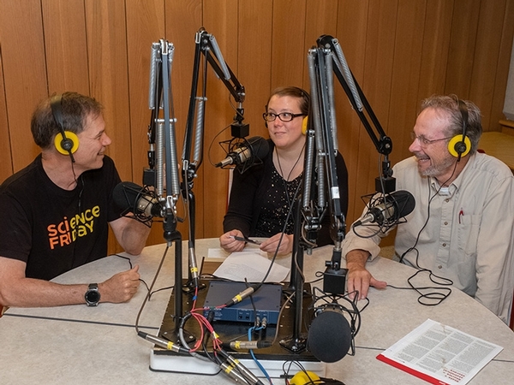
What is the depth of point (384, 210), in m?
1.677
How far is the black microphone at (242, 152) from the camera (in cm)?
199.3
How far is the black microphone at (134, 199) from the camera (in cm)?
166.6
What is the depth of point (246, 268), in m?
2.082
